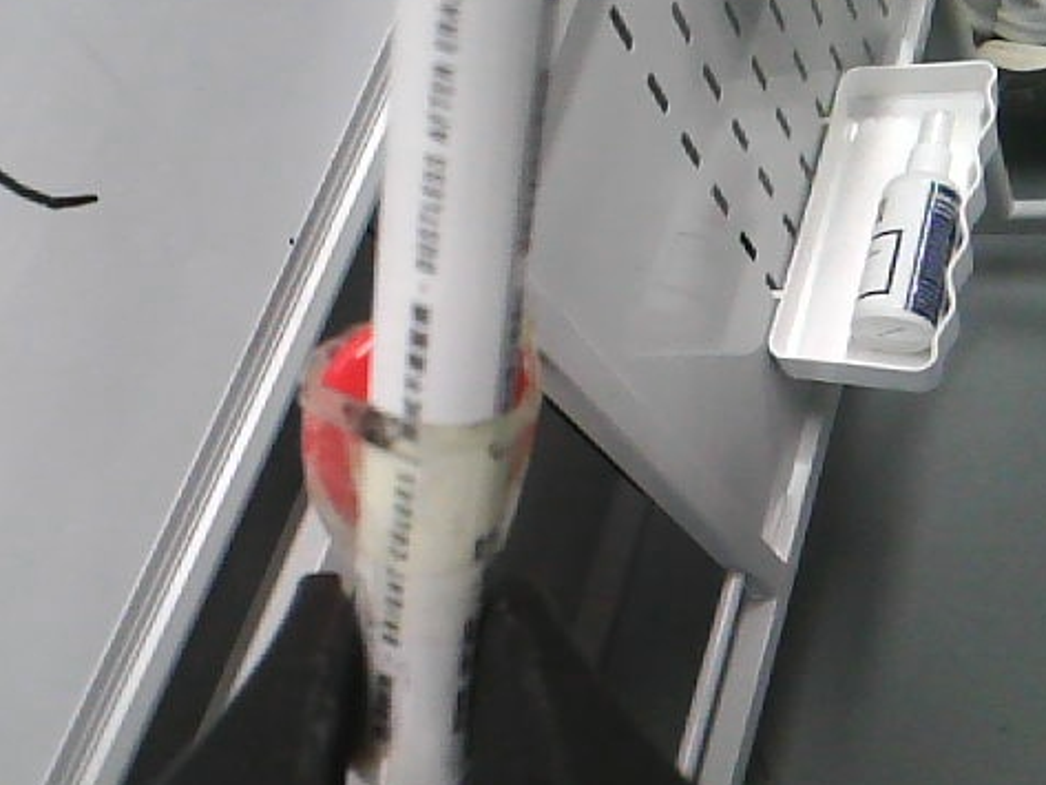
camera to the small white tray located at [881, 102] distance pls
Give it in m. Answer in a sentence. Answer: The small white tray located at [881, 102] sits about 0.652 metres away.
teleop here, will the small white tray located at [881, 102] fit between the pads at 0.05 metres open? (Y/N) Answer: N
